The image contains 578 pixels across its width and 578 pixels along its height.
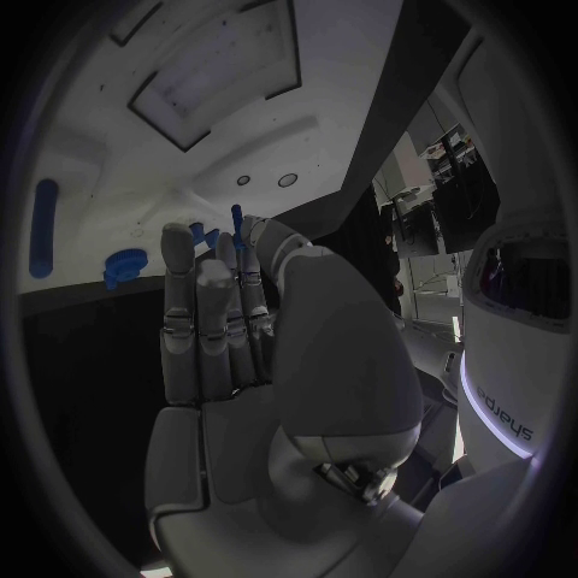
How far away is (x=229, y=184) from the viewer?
5.10 inches

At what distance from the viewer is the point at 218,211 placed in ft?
0.539

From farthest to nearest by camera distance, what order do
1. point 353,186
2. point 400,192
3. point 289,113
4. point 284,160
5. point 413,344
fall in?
1. point 400,192
2. point 413,344
3. point 353,186
4. point 284,160
5. point 289,113

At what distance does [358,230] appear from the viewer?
4.200 feet

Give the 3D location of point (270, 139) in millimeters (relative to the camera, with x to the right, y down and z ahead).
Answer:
(-11, -87, 99)

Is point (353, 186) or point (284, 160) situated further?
point (353, 186)

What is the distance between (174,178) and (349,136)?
158mm

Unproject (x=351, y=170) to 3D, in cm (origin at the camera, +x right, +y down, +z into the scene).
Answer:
(9.3, -13.2, 19.3)

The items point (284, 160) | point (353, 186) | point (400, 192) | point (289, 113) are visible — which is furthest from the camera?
point (400, 192)

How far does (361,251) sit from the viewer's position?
1.272 m

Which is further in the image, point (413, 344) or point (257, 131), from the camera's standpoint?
point (413, 344)

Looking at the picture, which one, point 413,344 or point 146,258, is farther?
point 413,344

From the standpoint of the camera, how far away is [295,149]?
0.116 metres

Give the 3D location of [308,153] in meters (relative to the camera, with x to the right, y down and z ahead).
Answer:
(0.022, -0.097, 0.125)

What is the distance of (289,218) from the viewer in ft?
1.008

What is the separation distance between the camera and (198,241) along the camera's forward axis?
0.553 feet

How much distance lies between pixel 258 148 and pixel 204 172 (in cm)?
4.5

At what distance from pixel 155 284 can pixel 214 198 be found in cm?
32.0

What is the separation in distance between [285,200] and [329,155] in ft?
0.270

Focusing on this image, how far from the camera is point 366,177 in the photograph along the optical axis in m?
0.232

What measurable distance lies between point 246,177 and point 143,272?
252mm

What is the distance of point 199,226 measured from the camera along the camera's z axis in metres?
0.166

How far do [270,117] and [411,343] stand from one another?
56.2 cm
